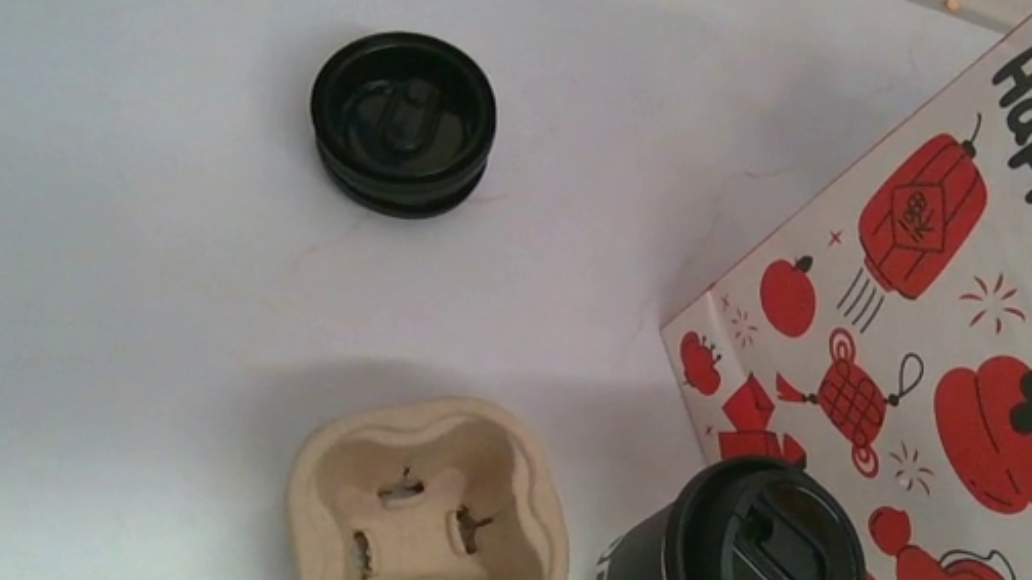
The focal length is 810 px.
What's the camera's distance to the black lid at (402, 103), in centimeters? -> About 41.3 centimeters from the camera.
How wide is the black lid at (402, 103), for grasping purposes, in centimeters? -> It's about 8.7 centimeters across.
